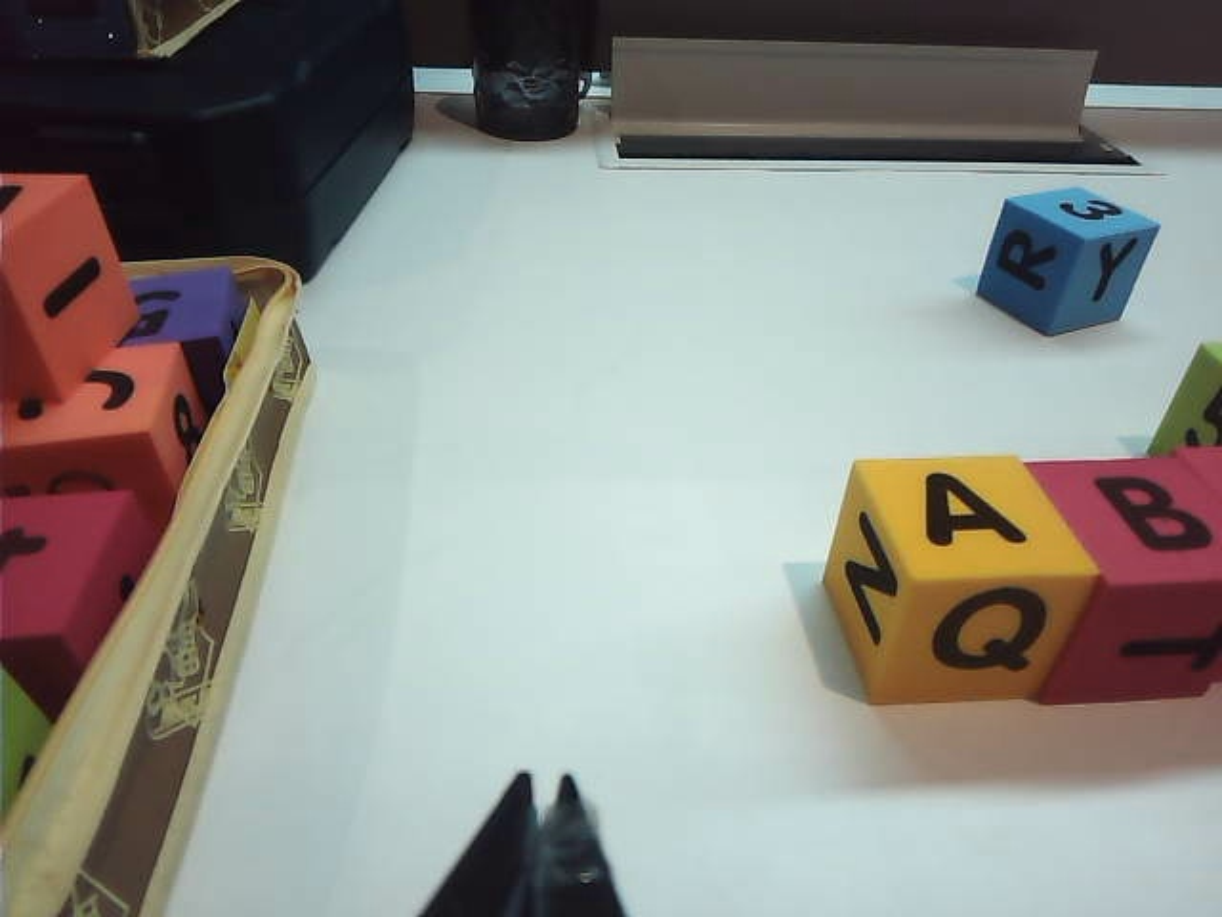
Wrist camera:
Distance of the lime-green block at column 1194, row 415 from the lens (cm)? It's 32.4 cm away.
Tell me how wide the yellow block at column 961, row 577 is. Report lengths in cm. I'd say 7.8 cm.
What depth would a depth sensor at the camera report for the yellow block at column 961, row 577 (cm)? Close to 21.9 cm.
